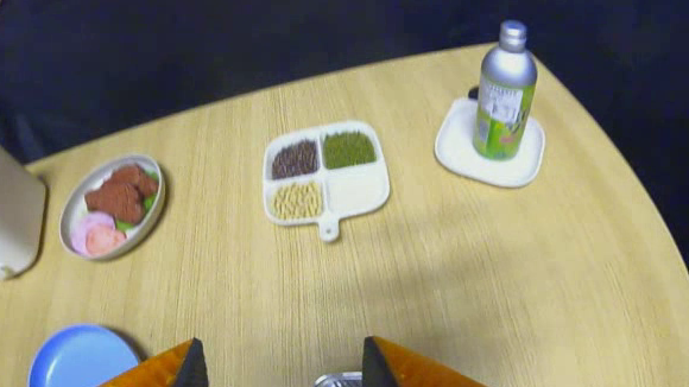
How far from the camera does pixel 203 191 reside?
535 millimetres

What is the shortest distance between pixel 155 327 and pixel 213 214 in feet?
0.62

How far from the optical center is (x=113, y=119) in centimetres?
78.9

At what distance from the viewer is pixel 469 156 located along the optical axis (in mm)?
485

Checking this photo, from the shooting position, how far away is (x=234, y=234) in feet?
1.56

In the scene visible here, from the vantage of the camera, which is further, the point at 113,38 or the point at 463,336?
the point at 113,38

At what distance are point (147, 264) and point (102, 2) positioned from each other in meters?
0.53

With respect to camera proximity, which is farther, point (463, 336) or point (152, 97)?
point (152, 97)

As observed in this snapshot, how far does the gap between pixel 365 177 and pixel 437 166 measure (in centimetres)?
9.5

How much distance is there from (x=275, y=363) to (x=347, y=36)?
60.8cm

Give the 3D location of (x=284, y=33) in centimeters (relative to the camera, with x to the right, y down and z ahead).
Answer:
(-9.8, -32.9, 63.8)

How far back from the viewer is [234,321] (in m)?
0.40

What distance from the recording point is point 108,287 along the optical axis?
44.9cm

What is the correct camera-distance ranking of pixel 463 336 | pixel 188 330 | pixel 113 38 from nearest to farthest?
1. pixel 463 336
2. pixel 188 330
3. pixel 113 38

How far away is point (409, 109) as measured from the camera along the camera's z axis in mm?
569

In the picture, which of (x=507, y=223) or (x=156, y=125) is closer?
(x=507, y=223)

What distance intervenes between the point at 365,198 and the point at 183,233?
0.25 m

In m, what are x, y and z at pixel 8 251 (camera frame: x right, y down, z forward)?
(-0.527, 0.110, 0.444)

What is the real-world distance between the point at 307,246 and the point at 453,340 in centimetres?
20.4

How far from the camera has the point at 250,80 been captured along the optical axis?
730mm

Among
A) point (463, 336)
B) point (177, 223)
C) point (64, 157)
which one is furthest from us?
point (64, 157)

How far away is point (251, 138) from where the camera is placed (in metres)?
0.59

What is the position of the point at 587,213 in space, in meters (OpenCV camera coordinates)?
(0.294, 0.026, 0.402)
